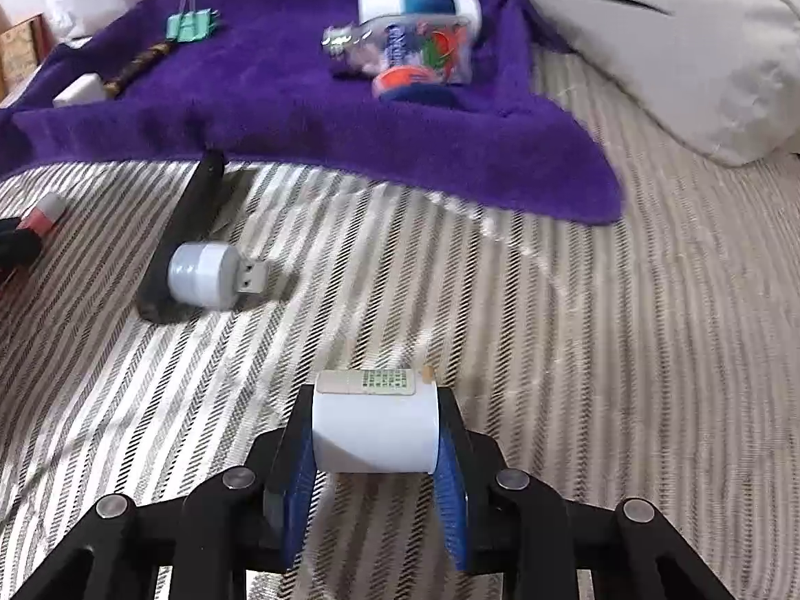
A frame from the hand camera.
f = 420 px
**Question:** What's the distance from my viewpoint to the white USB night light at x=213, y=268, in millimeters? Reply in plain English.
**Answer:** The z-distance from the camera to the white USB night light at x=213, y=268 is 135 mm.

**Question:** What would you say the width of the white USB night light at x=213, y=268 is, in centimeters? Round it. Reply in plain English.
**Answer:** Side to side, the width of the white USB night light at x=213, y=268 is about 2 cm.

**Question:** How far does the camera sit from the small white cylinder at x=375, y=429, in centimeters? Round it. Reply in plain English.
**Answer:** The z-distance from the camera to the small white cylinder at x=375, y=429 is 10 cm.

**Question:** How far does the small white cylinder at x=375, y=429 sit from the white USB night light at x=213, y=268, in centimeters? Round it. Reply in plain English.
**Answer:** The 3D distance between the white USB night light at x=213, y=268 and the small white cylinder at x=375, y=429 comes to 8 cm.

